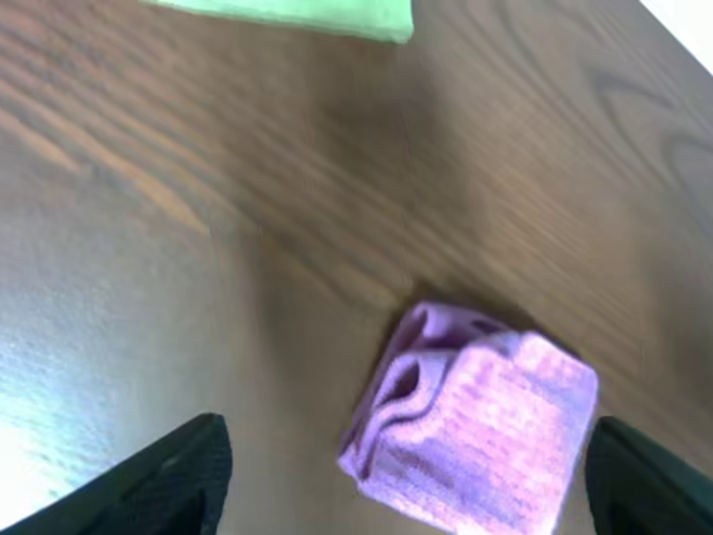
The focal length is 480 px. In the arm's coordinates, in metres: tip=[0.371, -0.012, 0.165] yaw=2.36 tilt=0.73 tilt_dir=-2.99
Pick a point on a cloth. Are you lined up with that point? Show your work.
Cloth: pixel (464, 439)
Spot straight below the gripper: (242, 366)
Gap right in the picture ~ 0.118 m
Gap up in the picture ~ -0.042 m
Picture right, in the arm's axes = (cos(yaw), sin(yaw)) = (cos(2.36), sin(2.36)) = (-0.710, 0.704)
Picture up, in the arm's axes = (-sin(yaw), cos(yaw)) = (-0.704, -0.710)
Move = gap right * picture right + gap up * picture up = 0.118 * (-0.710, 0.704) + (-0.042) * (-0.704, -0.710) = (-0.054, 0.113) m
New position = tip + move = (0.371, -0.012) + (-0.054, 0.113) = (0.317, 0.101) m
Distance to move = sqrt((-0.054)**2 + 0.113**2) = 0.125 m
Lined up (within 0.02 m)? 0.125 >= 0.02, so no
